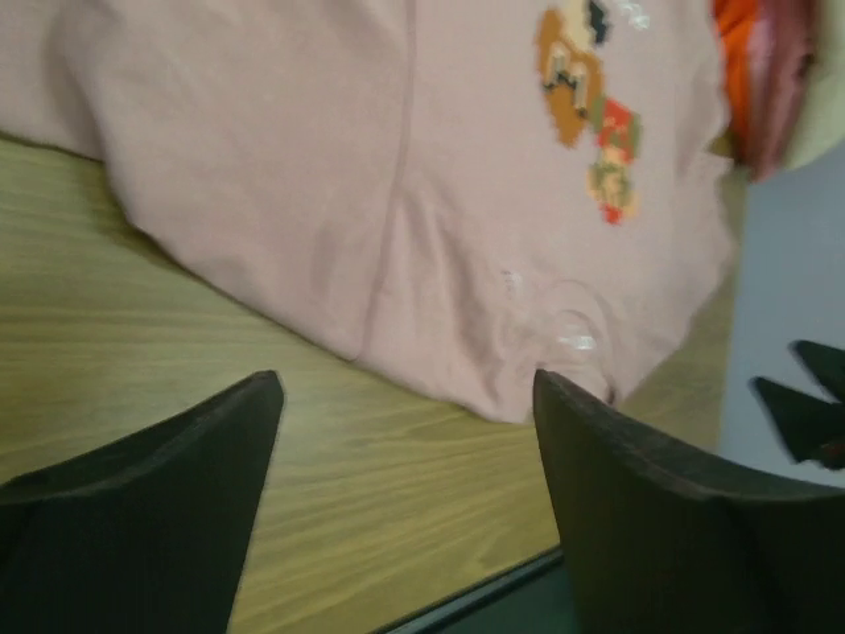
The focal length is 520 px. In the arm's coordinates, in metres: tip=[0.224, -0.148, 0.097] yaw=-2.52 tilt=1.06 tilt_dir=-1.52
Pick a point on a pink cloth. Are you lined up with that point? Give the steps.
Pink cloth: pixel (398, 175)
Going straight down, the gripper lands at: (255, 353)
Offset right in the image ≈ 0.076 m
Offset up in the image ≈ 0.084 m
Image right, in the arm's axes = (cos(yaw), sin(yaw)) = (cos(-2.52), sin(-2.52)) = (-0.813, -0.582)
Image up, in the arm's axes = (-sin(yaw), cos(yaw)) = (0.582, -0.813)
Move = offset right * image right + offset up * image up = 0.076 * (-0.813, -0.582) + 0.084 * (0.582, -0.813) = (-0.013, -0.113) m
Goal = tip + move = (0.224, -0.148) + (-0.013, -0.113) = (0.211, -0.261) m
Length of the move = sqrt((-0.013)^2 + (-0.113)^2) = 0.114 m
Lined up (within 0.02 m)? 0.114 >= 0.02, so no
